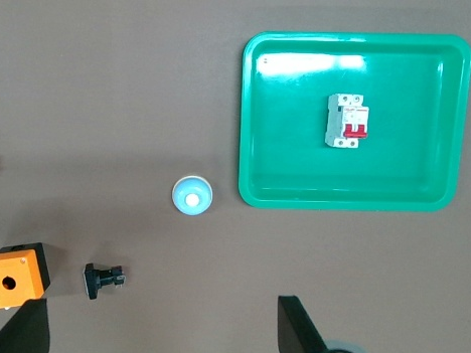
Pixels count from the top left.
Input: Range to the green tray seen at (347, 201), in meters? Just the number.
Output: 0.601
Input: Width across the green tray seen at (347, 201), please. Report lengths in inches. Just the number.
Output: 13.2
